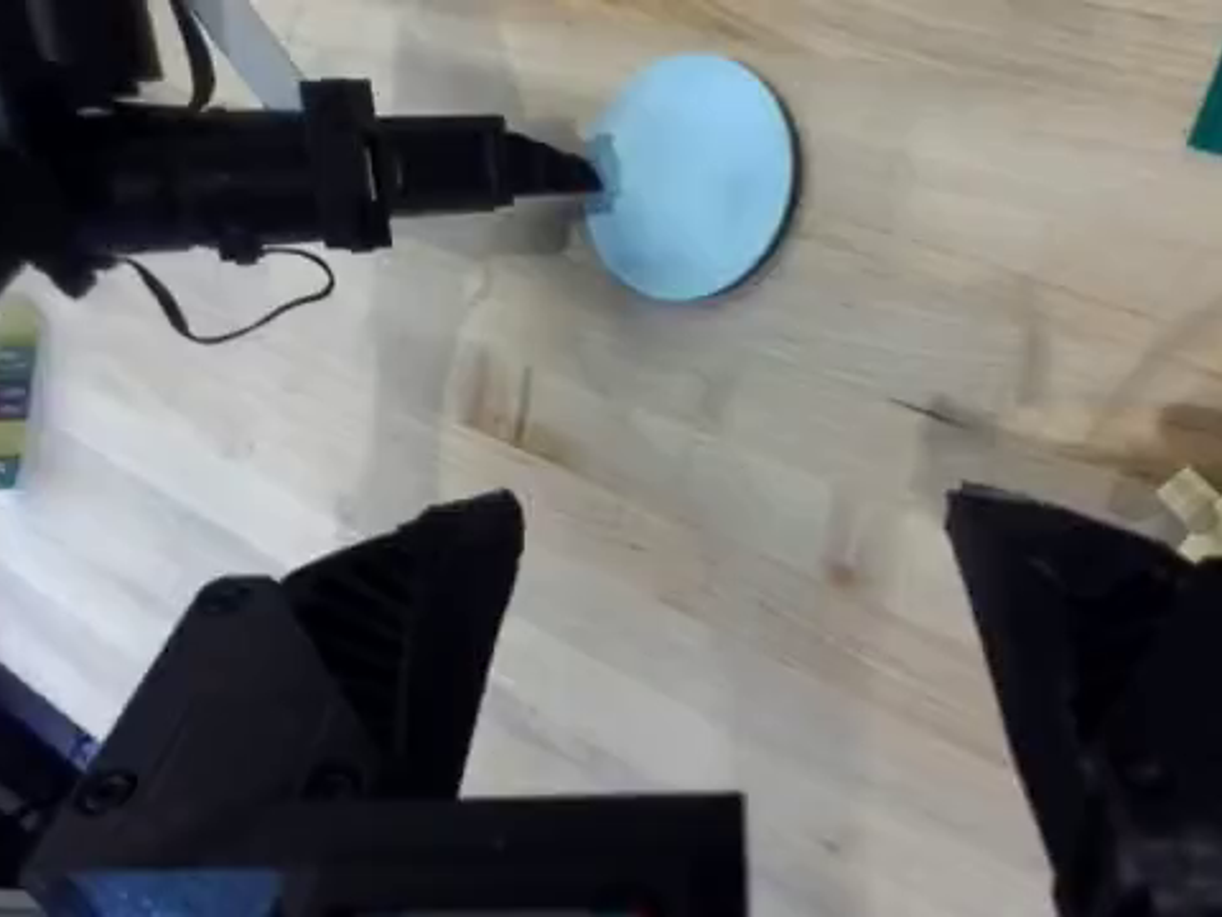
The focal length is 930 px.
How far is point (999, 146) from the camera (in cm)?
38.1
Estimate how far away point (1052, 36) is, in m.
0.37
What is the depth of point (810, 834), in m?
0.45
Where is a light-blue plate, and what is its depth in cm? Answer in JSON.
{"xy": [693, 151], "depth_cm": 44.2}
